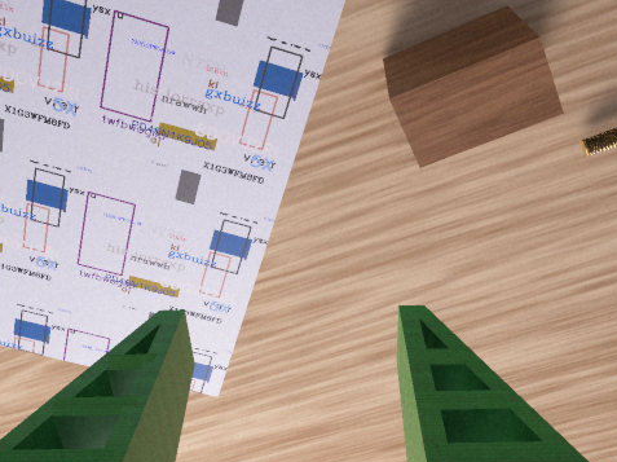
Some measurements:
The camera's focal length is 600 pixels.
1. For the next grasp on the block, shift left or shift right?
Right.
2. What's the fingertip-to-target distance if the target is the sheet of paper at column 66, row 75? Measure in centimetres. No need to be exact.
18 cm.
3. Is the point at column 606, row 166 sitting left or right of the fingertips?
Right.
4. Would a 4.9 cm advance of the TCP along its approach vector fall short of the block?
Yes.
